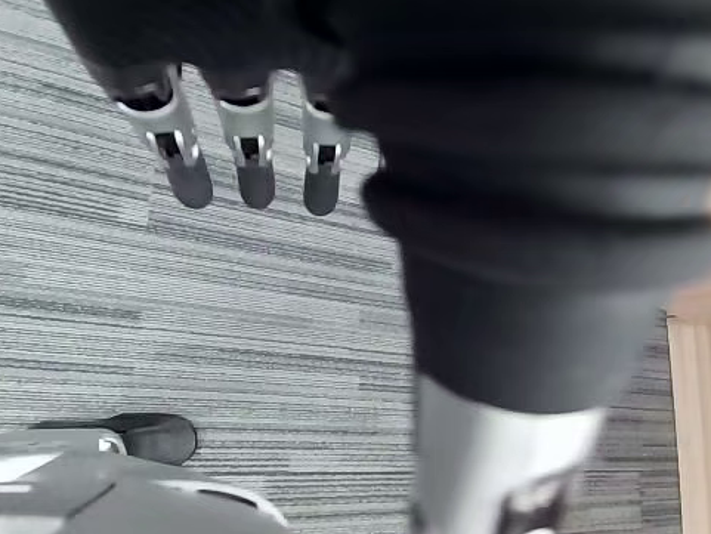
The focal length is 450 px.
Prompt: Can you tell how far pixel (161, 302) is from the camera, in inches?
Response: 22.1 in

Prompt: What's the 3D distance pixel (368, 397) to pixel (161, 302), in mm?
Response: 330 mm

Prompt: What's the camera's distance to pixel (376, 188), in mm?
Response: 69 mm

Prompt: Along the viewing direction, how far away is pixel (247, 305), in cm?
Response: 61.4 cm

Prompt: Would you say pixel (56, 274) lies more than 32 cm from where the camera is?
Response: Yes

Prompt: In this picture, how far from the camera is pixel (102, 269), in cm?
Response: 53.9 cm

